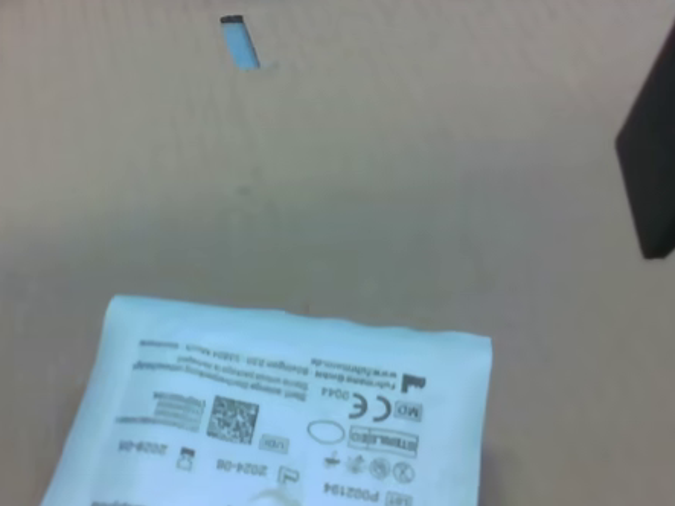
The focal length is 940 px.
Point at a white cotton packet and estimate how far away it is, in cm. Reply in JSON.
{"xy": [265, 461], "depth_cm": 16.1}
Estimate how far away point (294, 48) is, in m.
0.293
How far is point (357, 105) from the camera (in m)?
0.276
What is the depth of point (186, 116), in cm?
26.6
